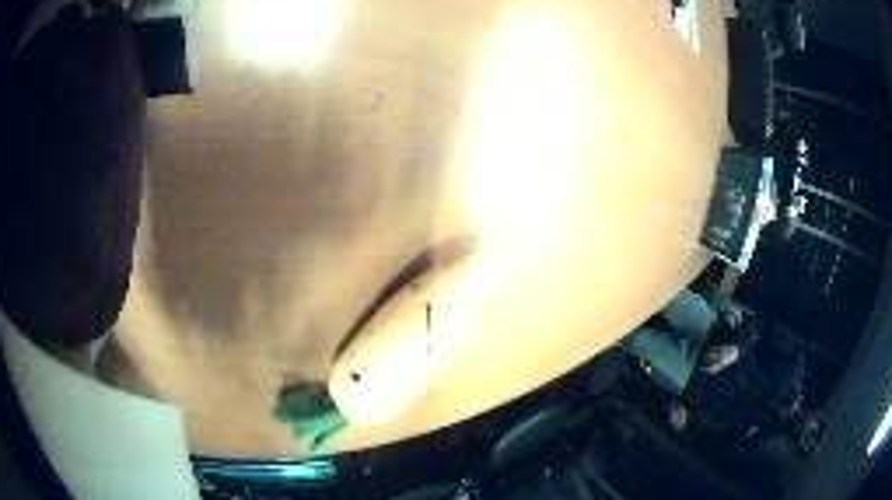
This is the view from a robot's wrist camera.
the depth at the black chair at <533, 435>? Approximately 104.0 centimeters.
